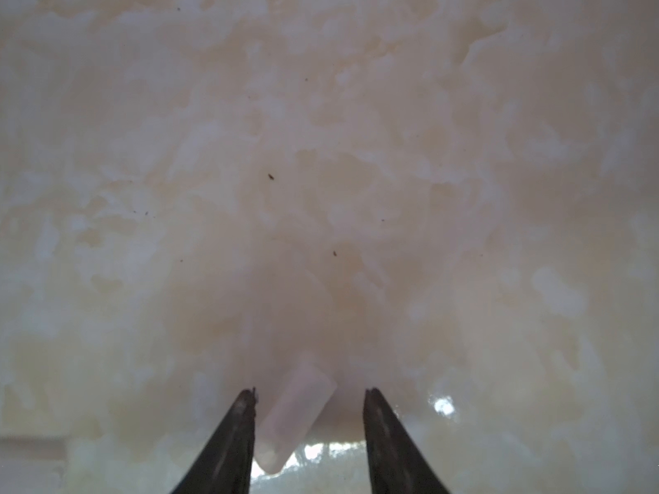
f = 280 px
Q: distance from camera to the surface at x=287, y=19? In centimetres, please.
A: 11.5cm
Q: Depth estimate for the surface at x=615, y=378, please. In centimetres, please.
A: 12.7cm
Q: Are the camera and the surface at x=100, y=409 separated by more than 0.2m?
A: no
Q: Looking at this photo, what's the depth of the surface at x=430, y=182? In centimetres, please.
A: 12.0cm
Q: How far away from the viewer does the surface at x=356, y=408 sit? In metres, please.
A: 0.113m
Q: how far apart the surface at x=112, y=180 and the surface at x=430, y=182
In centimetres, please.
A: 13.0cm
